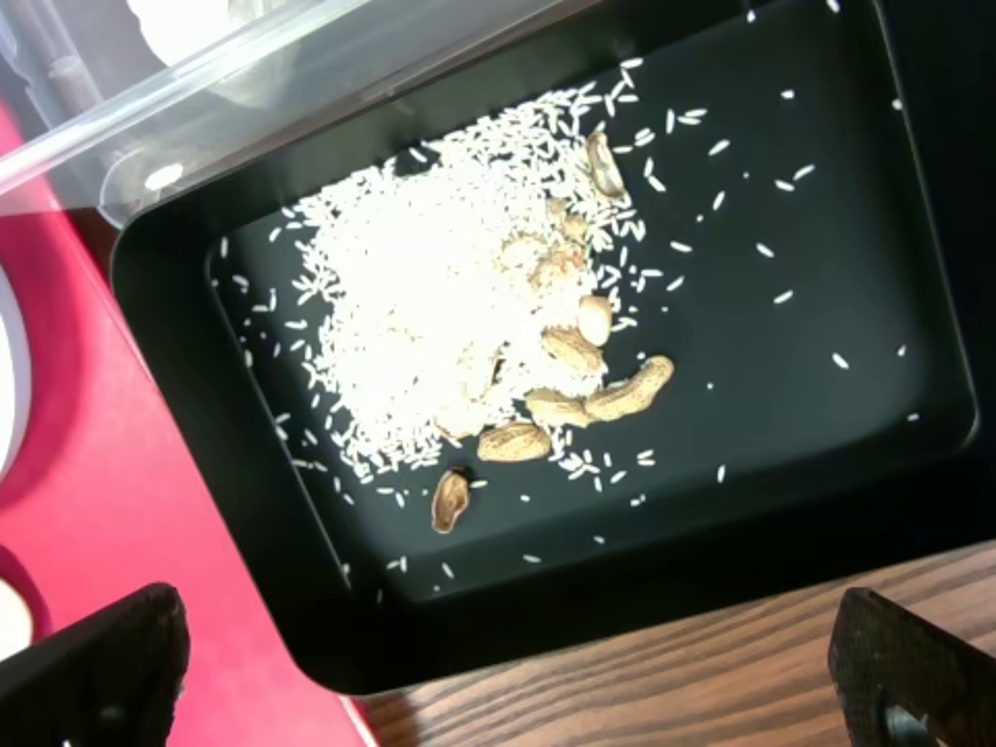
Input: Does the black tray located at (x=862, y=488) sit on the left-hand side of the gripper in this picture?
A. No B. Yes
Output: A
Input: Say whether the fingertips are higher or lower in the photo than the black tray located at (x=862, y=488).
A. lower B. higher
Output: A
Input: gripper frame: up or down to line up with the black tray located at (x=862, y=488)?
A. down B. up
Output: A
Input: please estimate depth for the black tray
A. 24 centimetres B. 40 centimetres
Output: A
